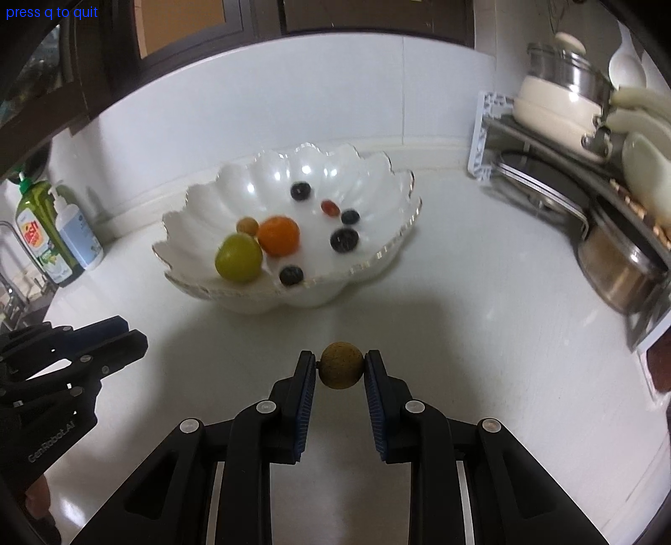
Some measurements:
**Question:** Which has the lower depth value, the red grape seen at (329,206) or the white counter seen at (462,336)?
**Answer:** the white counter

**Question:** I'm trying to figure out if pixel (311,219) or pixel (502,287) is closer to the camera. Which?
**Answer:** pixel (502,287)

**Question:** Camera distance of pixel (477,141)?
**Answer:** about 0.326 metres

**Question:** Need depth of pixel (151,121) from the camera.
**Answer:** about 0.261 metres

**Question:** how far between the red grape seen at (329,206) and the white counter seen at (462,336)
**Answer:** about 0.211 metres

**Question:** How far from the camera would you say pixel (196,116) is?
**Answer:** about 0.284 metres

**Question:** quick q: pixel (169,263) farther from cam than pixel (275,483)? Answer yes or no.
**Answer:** yes

